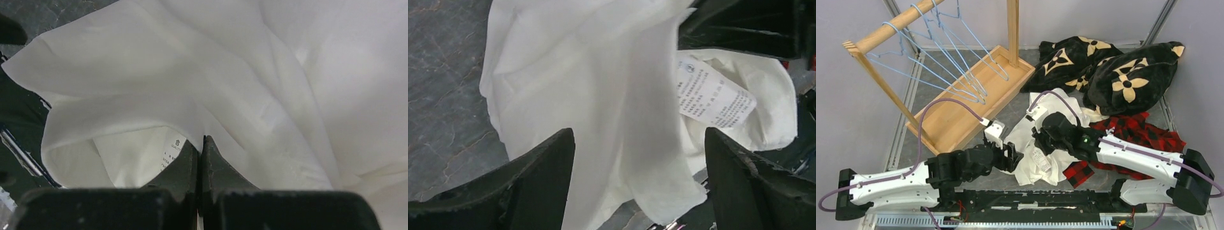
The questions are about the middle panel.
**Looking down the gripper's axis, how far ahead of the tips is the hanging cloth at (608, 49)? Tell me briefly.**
Looks like 92 millimetres.

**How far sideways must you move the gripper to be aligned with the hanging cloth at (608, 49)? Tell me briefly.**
Should be 23 millimetres to the left.

